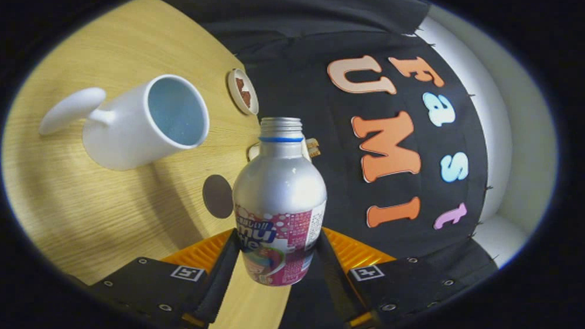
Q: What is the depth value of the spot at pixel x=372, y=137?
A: 77.0cm
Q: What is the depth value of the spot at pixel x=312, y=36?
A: 77.1cm
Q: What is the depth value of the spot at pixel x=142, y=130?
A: 9.3cm
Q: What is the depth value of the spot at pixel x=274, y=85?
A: 84.5cm
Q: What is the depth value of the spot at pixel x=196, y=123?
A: 15.7cm
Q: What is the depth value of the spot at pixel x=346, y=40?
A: 76.7cm
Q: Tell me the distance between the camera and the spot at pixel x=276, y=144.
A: 11.4cm
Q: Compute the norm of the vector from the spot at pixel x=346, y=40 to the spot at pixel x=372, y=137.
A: 62.2cm
